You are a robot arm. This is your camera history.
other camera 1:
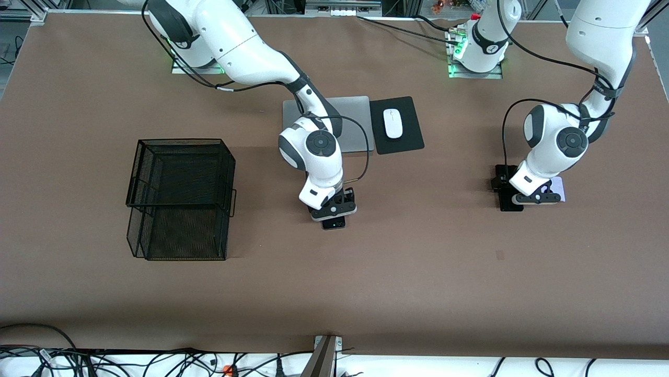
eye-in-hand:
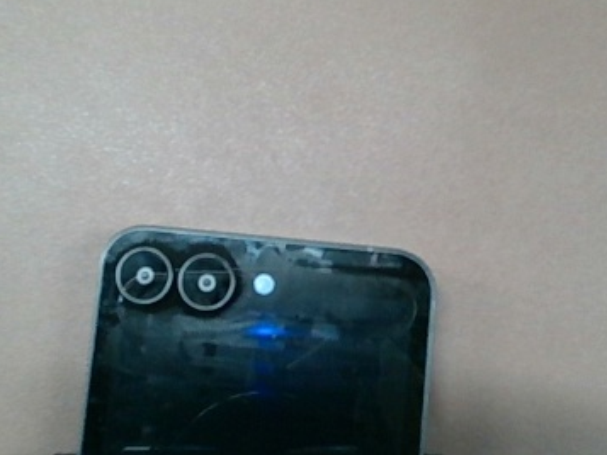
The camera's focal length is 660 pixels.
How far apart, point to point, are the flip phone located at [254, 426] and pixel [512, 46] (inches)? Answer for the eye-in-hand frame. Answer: 4.3 inches
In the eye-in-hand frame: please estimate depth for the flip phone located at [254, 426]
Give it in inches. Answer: 5.4 inches
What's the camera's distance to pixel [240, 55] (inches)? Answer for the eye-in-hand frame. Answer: 6.3 inches
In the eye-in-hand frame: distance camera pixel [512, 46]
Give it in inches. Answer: 6.4 inches
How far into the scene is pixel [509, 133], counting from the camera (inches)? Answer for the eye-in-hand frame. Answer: 6.3 inches
